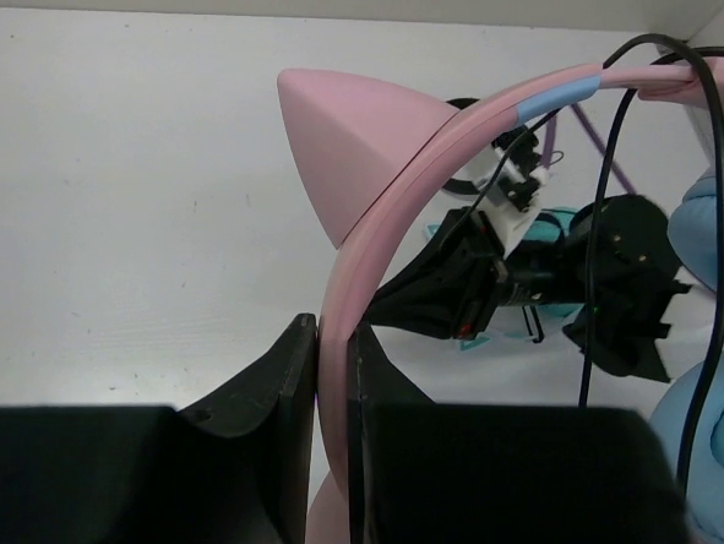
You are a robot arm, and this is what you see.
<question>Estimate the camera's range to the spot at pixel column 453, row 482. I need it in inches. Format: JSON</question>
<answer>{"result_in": 1.2}</answer>
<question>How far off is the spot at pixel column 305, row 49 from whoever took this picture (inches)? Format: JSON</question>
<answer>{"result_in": 27.9}</answer>
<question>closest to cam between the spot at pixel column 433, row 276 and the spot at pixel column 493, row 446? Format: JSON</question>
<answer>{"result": "spot at pixel column 493, row 446"}</answer>
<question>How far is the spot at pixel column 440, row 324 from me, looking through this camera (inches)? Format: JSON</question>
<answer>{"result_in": 15.9}</answer>
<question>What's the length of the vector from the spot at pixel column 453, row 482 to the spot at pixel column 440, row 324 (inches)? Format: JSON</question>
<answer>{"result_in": 14.9}</answer>
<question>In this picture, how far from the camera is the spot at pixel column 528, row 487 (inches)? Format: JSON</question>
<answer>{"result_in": 1.2}</answer>
